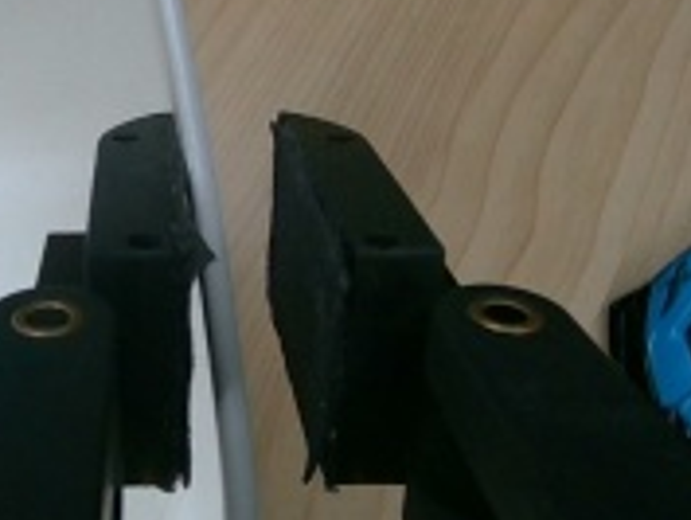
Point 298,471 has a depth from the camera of 219 mm.
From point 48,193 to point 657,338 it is 160 mm.
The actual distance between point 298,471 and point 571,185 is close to 111 mm.
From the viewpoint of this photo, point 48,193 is 227 mm away.
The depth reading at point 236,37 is 274 mm.
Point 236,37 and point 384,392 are 206 mm apart.
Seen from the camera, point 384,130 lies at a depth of 260 mm.
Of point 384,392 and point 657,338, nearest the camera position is point 384,392.
